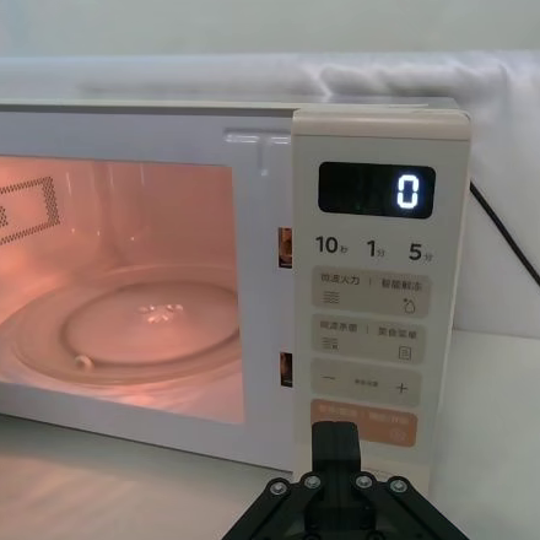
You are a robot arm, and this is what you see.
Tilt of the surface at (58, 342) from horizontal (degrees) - 3°
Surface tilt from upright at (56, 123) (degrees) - 1°
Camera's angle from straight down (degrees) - 68°
